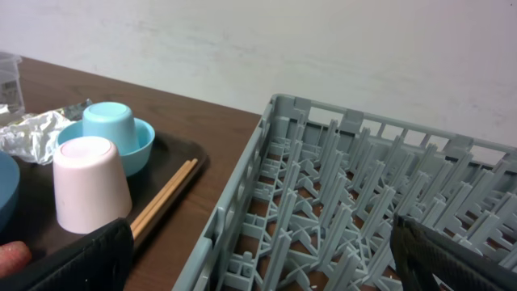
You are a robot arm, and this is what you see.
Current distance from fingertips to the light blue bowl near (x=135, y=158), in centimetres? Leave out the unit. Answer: 29.0
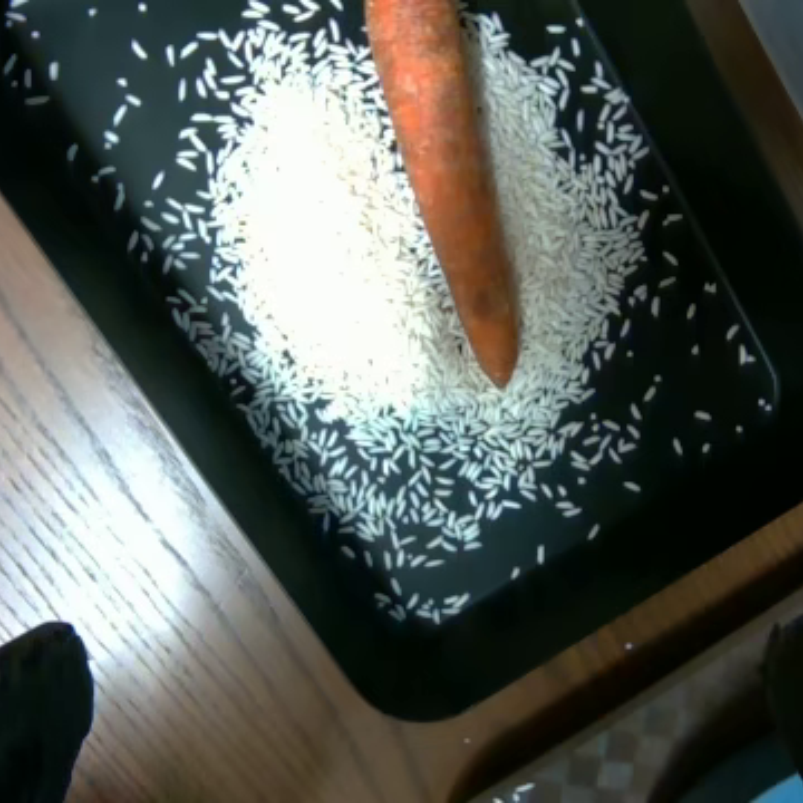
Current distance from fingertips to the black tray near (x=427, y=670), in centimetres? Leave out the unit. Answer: 16.6
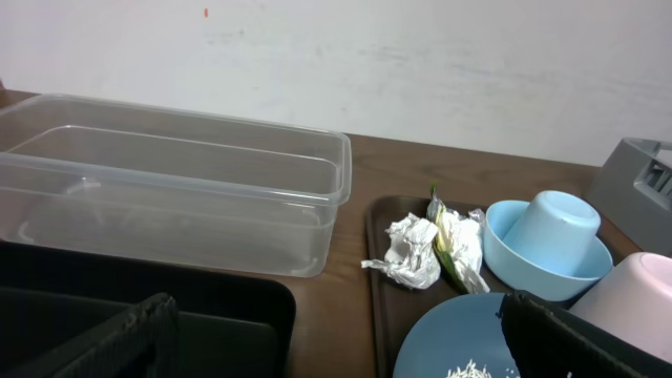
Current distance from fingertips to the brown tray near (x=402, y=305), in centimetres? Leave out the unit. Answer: 22.8
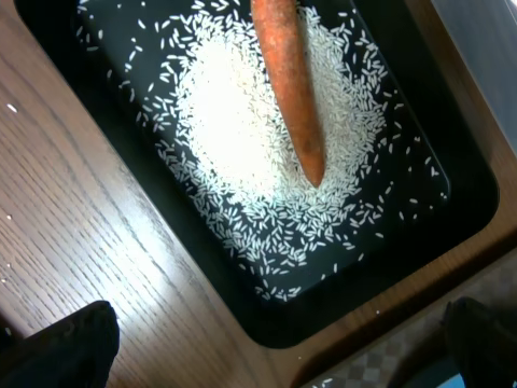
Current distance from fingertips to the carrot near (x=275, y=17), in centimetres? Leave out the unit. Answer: 17.5
